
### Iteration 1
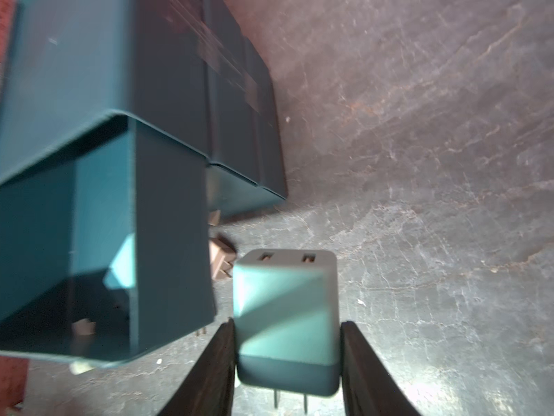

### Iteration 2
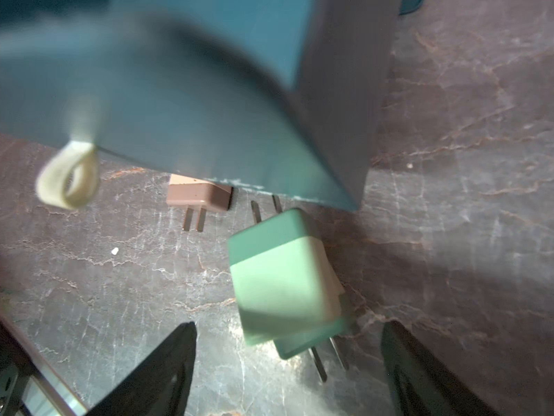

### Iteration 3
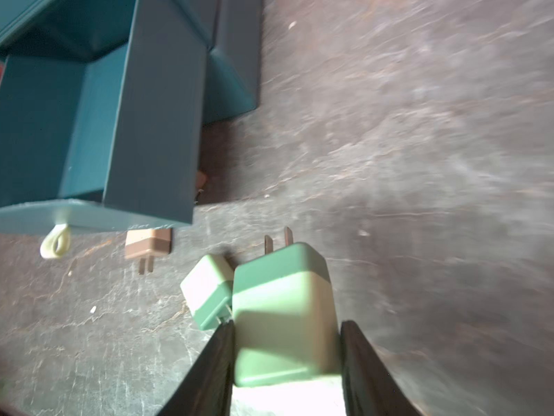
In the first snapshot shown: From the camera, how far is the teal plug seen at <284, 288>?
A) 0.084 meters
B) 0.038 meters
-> A)
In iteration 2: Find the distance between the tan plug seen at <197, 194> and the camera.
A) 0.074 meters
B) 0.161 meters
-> B)
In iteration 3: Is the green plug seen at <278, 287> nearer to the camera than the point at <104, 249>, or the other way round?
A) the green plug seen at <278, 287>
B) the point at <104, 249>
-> A)
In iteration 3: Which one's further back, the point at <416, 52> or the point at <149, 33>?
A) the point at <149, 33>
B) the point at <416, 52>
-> B)
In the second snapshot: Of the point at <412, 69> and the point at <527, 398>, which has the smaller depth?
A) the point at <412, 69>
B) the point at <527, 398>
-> B)
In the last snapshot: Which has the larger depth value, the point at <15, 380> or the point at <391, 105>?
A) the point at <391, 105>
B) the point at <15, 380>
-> B)
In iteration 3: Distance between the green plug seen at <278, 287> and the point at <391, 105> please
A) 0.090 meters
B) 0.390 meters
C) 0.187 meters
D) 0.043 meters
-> C)
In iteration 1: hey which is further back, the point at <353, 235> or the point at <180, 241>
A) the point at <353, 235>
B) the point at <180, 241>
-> A)
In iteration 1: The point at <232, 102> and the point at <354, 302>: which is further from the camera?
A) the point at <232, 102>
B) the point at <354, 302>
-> B)
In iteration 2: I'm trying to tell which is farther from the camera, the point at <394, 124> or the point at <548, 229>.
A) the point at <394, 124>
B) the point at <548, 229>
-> A)
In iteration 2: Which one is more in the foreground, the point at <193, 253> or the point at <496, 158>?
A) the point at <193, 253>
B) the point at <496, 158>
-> B)
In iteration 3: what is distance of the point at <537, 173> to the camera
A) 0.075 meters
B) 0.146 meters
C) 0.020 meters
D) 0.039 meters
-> B)
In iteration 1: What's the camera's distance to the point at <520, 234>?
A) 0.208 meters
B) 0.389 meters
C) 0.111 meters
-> A)
